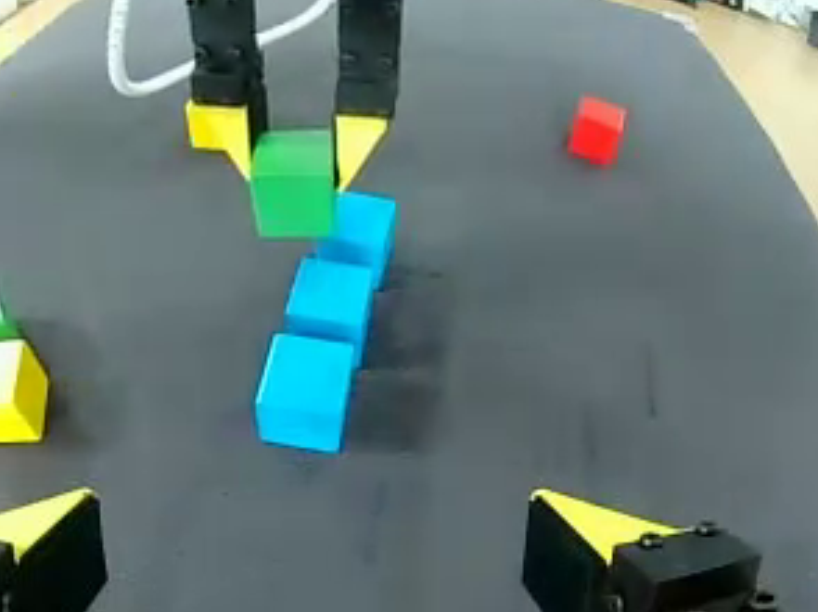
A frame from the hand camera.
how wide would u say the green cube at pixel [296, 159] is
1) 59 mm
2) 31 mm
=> 2
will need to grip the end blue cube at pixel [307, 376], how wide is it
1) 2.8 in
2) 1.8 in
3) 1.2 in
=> 3
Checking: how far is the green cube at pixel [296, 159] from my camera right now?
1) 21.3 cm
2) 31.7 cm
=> 1
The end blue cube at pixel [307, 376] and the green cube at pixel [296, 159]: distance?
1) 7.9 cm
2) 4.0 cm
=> 1
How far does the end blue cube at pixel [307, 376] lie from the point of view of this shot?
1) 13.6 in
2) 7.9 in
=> 2
